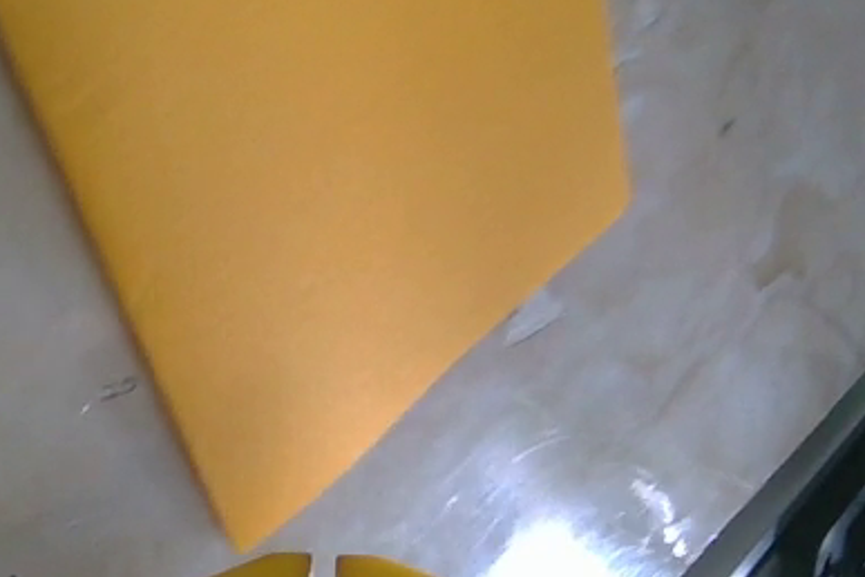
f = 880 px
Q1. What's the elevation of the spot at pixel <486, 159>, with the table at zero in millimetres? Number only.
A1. 0

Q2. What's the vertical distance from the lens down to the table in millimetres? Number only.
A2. 88

